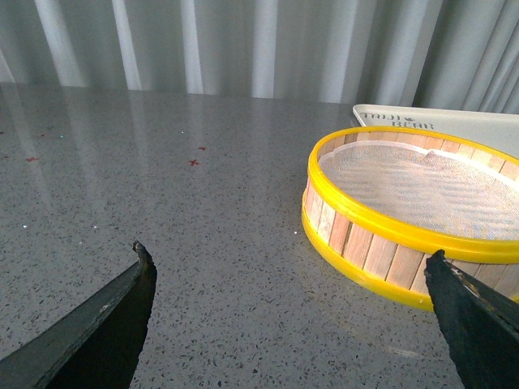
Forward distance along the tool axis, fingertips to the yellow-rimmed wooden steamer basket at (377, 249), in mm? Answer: about 108 millimetres
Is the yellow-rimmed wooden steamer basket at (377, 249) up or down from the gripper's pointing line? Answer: down
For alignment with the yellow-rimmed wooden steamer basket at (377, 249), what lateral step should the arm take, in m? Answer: right: 0.077 metres
